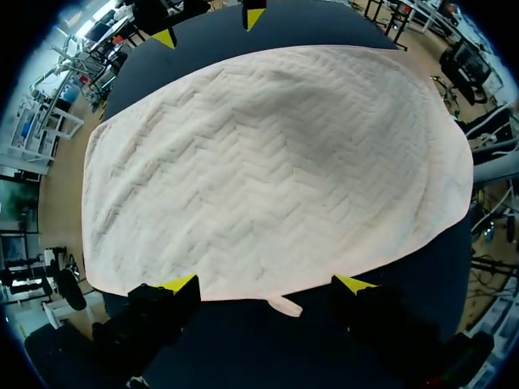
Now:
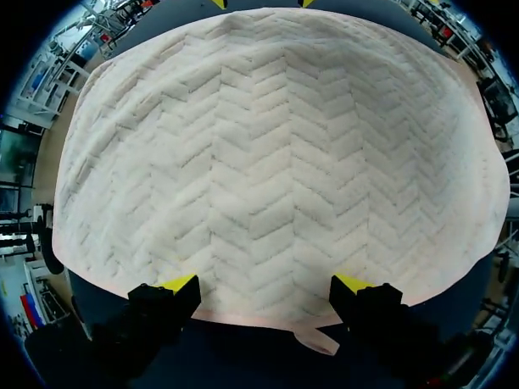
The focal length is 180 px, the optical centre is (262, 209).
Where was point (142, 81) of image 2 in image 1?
[140, 147]
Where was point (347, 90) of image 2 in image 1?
[279, 131]
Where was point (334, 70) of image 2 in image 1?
[269, 118]
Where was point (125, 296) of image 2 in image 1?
hidden
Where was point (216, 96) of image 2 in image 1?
[194, 158]
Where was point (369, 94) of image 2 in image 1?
[297, 128]
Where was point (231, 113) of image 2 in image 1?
[206, 169]
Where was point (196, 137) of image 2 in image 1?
[188, 189]
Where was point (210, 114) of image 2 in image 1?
[194, 172]
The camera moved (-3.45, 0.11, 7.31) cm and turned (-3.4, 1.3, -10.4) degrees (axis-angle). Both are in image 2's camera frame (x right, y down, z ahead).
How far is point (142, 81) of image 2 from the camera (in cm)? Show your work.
In image 1: (140, 147)
Lens distortion: too large to triangulate
Depth ≈ 11.3 cm
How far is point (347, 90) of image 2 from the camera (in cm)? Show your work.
In image 1: (279, 131)
Lens distortion: too large to triangulate
Depth ≈ 10.3 cm
